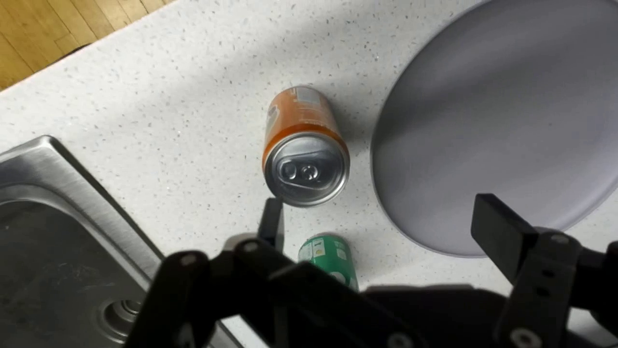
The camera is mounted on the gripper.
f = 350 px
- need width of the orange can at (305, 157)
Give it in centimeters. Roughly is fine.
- The orange can at (305, 157): about 5 cm.
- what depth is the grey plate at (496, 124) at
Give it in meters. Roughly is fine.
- Maybe 0.33 m.
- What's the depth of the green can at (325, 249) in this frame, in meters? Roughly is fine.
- I'd say 0.35 m.
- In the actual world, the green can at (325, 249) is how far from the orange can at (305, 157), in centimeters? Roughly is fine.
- It's about 16 cm.
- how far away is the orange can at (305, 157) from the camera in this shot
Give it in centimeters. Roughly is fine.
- The depth is 22 cm.
